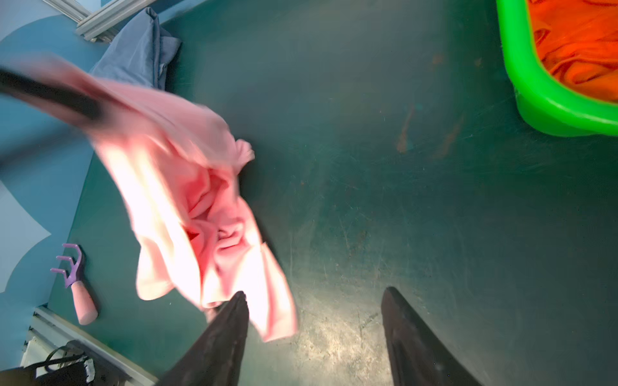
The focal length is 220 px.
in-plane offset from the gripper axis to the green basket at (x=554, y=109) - Right 164 mm, then up 63 mm.
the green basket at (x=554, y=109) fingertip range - 195 mm.
